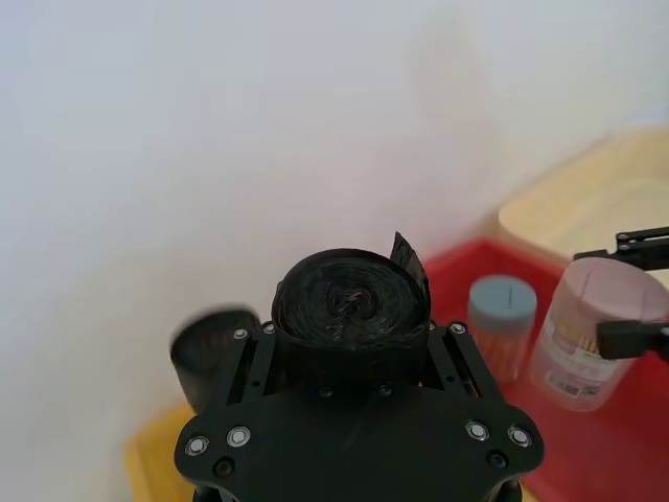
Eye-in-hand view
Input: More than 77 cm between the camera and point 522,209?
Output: no
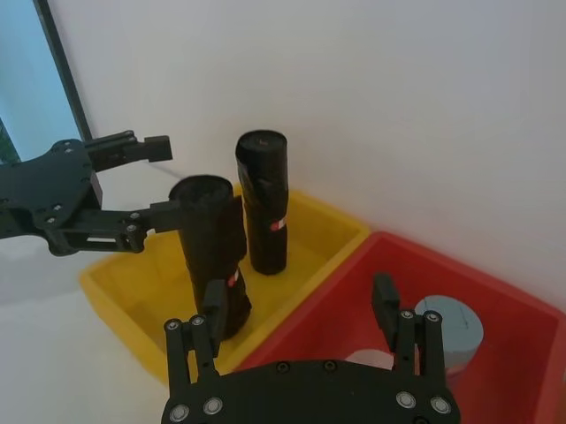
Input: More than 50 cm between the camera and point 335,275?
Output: no
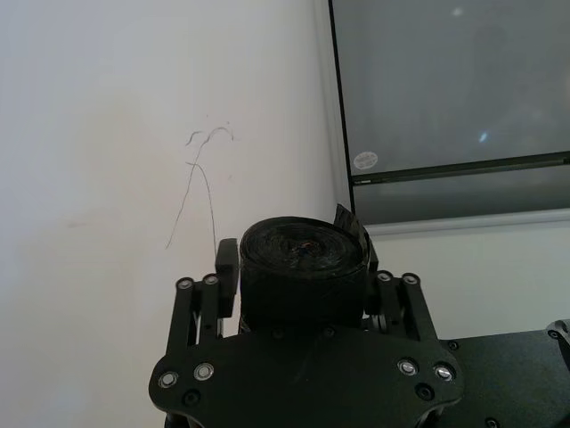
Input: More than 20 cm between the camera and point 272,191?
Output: yes
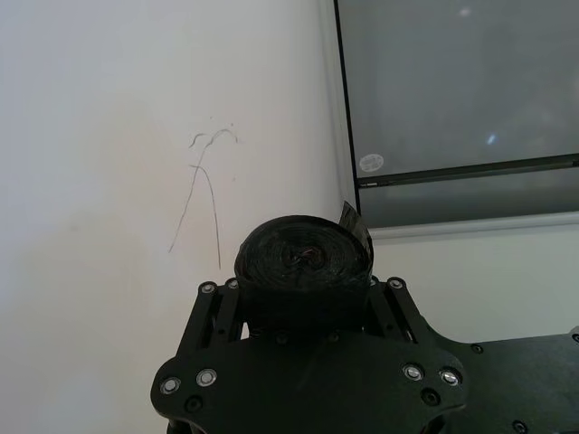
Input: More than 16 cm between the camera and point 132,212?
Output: yes
